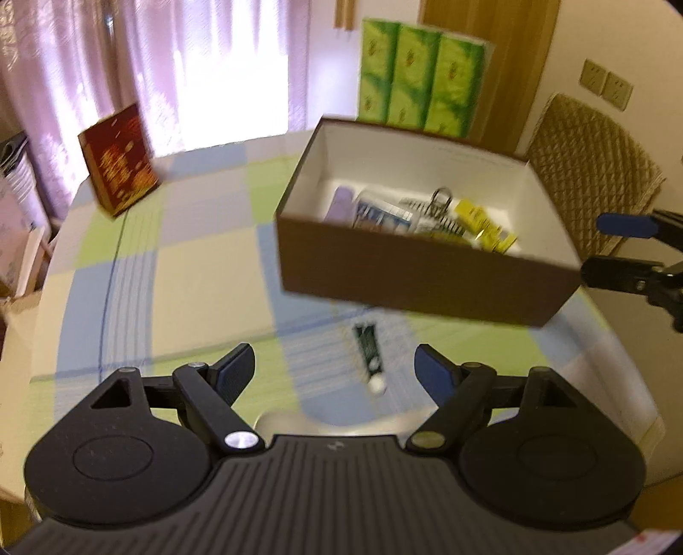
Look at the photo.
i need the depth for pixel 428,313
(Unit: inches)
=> I'd say 13.9 inches.
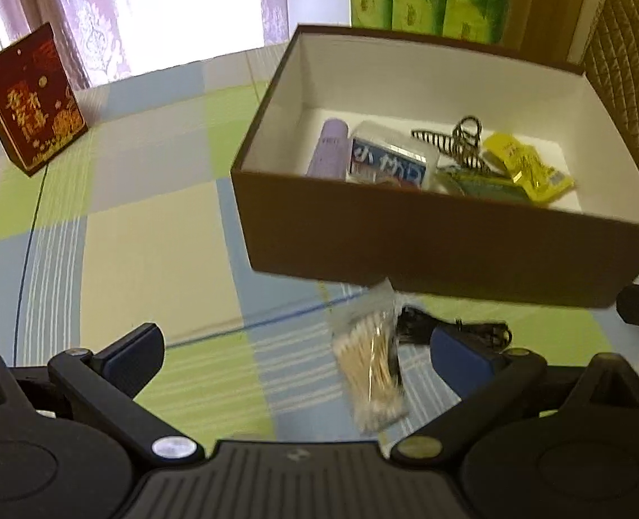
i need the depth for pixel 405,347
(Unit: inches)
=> I'd say 12.5 inches.
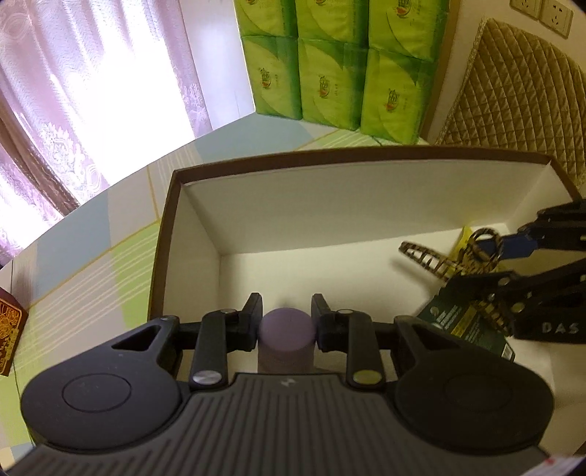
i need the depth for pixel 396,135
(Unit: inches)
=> I'd say 12.9 inches.
